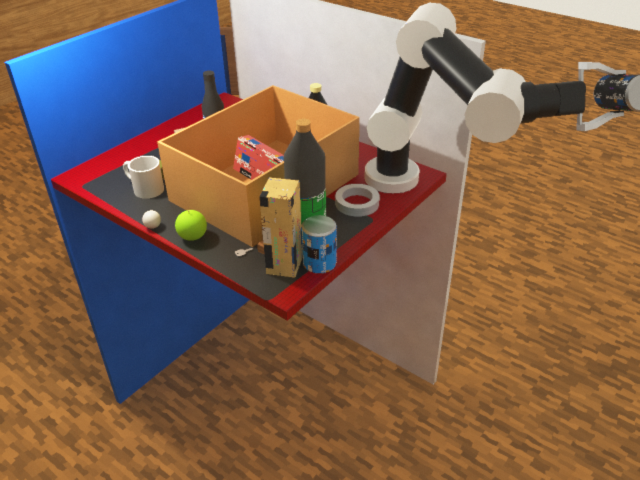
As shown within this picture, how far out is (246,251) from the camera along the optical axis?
4.870ft

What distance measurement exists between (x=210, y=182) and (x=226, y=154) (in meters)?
0.280

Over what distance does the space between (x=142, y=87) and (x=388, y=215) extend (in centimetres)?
82.7

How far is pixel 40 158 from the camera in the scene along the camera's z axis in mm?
1697

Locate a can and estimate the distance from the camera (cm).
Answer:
(618,92), 133.5 cm

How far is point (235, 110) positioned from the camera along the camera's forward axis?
1.706 meters

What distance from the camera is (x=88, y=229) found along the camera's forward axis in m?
1.912

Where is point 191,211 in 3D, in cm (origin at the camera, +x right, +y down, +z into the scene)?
(-29.7, -6.6, 150.4)

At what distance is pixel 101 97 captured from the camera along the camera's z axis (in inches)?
69.92

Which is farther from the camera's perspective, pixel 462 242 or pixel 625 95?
pixel 462 242

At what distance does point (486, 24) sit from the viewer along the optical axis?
5215 millimetres

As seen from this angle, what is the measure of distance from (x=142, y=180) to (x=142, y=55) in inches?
16.73

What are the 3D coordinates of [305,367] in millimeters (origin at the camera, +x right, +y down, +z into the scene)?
(-54, 479, 2444)

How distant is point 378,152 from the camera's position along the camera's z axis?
165.2cm

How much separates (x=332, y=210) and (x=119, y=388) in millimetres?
1165

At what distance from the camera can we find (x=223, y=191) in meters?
1.466

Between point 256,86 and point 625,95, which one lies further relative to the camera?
point 256,86

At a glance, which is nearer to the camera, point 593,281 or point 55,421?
point 55,421
